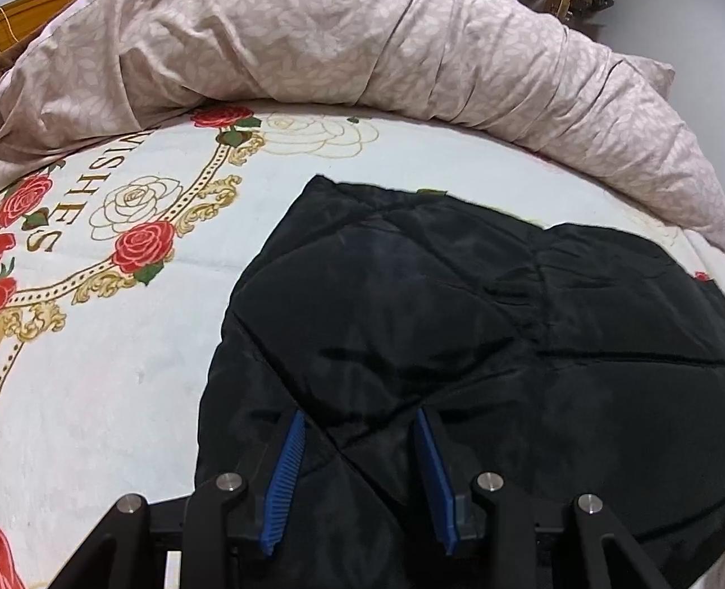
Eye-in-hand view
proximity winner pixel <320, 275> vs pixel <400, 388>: pixel <400, 388>
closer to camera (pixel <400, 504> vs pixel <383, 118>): pixel <400, 504>
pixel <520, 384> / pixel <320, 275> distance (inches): 4
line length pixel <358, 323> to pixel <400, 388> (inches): 1
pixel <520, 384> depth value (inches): 5
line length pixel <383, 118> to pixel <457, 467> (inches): 20
